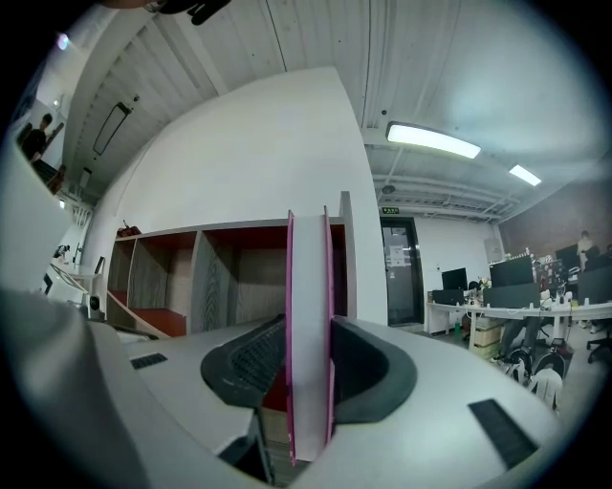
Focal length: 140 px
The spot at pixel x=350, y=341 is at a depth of 7.4 cm.
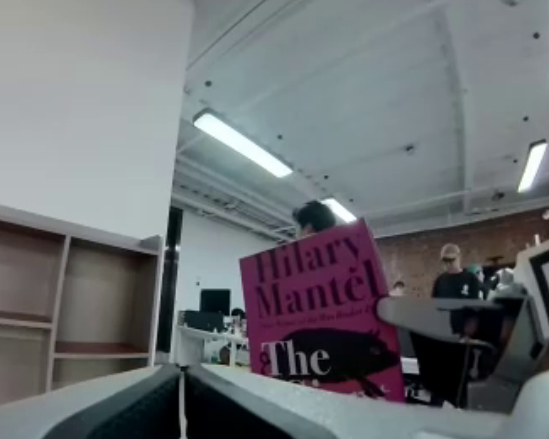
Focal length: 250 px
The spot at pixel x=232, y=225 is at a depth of 503.8 cm.
